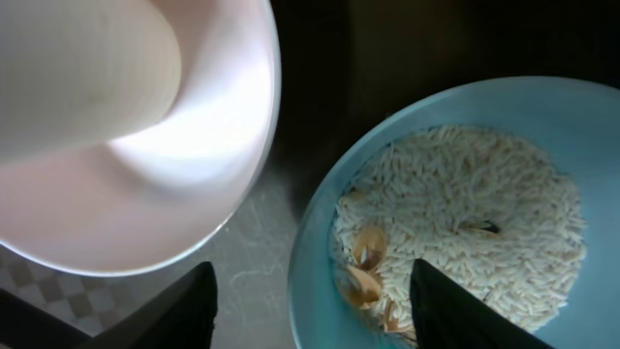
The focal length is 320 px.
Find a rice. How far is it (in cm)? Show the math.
Location: (459, 175)
Edges: (333, 223), (581, 231)
Span in the image = √((581 - 333)² + (231 - 223)²) = 248 px
Physical span ≈ 10.0 cm
Distance = focal length × physical span / span in the image = 320 × 10.0 / 248 = 12.9 cm
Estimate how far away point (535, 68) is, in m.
0.119
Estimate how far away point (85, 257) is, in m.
0.106
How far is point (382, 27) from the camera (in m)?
0.123
